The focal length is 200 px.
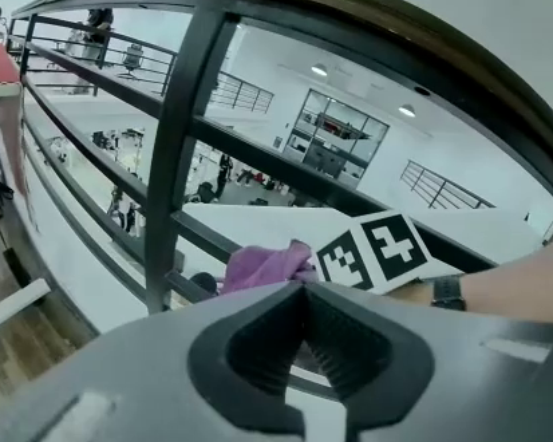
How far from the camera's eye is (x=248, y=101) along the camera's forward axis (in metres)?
5.680

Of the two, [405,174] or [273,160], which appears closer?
[273,160]

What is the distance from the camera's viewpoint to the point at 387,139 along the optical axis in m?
6.103

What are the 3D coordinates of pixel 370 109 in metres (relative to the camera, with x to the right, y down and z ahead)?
(3.353, -3.946, 6.027)

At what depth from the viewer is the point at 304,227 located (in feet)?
6.400

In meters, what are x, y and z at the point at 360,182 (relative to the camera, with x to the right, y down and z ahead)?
(3.144, -1.367, 7.024)

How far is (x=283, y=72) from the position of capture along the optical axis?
6.118 meters

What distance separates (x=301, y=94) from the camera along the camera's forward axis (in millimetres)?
6354

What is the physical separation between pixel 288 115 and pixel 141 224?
19.339 ft

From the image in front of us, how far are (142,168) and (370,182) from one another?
22.886 feet

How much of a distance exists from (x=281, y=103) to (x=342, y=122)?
236.9cm

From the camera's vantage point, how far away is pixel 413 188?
5111 millimetres

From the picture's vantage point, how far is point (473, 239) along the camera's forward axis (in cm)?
144.6

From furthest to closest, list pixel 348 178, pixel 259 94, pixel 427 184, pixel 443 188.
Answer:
1. pixel 348 178
2. pixel 259 94
3. pixel 427 184
4. pixel 443 188

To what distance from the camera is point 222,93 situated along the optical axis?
460.7 cm

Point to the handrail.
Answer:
[403, 12]

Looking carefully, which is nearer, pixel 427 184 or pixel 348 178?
pixel 427 184

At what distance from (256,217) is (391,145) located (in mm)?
6413
